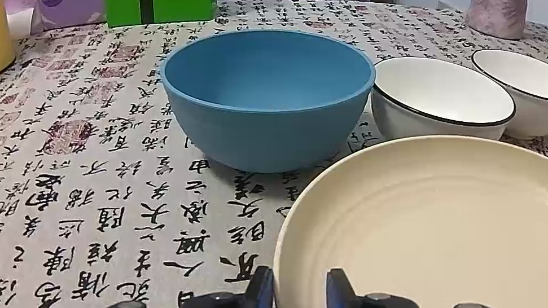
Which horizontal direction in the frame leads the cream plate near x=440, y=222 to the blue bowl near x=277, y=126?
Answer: left
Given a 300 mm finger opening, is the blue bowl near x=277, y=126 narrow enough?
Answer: yes
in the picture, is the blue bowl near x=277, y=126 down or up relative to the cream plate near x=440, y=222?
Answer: up
